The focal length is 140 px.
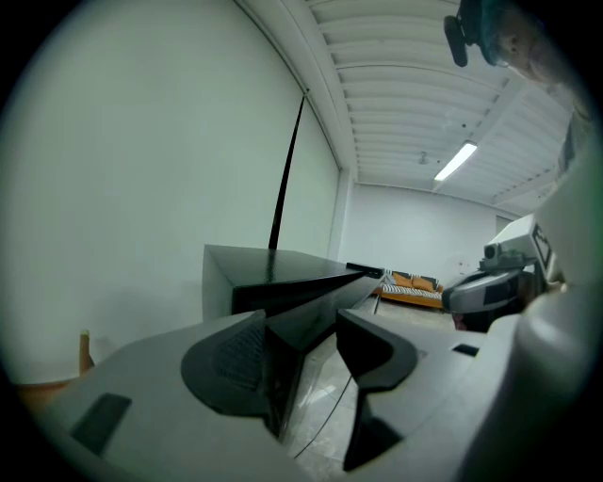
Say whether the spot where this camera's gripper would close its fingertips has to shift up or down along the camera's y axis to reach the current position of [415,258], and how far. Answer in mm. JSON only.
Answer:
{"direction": "down", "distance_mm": 369}

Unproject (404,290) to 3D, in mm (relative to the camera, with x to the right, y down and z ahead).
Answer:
(2235, 1056, 2571)

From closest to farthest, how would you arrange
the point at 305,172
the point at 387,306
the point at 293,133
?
the point at 293,133 < the point at 305,172 < the point at 387,306

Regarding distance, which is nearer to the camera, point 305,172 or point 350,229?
point 305,172

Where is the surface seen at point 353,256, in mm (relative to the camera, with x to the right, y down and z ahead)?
(1389, 396, 3573)

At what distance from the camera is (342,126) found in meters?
1.624

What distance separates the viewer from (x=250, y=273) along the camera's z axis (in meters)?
0.202

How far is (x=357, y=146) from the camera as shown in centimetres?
229.5

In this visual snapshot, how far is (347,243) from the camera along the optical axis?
3647 millimetres

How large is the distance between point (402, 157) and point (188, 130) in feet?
10.718

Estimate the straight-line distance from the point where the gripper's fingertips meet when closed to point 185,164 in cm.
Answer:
70.1

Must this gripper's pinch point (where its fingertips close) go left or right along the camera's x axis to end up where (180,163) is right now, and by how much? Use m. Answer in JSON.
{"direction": "left", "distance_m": 0.494}

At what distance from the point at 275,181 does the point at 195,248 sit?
2.413 ft

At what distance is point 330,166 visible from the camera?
84.47 inches

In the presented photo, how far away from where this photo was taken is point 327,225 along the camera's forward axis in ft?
8.038

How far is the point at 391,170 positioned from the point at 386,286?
265.3cm

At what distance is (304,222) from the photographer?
61.69 inches

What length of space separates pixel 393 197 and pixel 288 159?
3.283 m

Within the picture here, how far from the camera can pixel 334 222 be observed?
2.740 m

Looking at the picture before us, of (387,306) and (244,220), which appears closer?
(244,220)

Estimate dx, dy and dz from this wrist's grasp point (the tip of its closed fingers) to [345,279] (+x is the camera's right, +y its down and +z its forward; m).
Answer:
(0.074, 0.016, 0.139)

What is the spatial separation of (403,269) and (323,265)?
375.1cm

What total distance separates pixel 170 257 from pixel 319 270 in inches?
23.89

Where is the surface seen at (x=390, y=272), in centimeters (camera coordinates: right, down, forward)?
(222.2, 77.1, 313.5)

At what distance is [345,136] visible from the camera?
182.7 centimetres

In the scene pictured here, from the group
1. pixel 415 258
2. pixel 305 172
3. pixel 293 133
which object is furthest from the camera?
pixel 415 258
